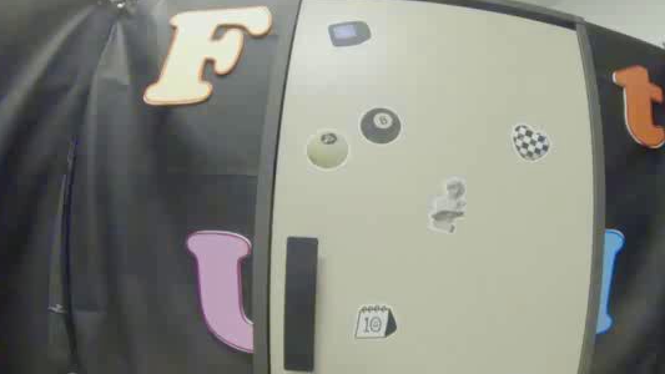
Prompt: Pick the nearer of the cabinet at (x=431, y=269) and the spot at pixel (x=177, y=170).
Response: The cabinet at (x=431, y=269)

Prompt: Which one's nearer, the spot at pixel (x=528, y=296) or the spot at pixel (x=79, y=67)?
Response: The spot at pixel (x=528, y=296)

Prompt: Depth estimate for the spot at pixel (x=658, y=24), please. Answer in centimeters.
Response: ~121.3 centimeters

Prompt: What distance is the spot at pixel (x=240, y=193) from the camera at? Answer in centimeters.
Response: ~86.4 centimeters

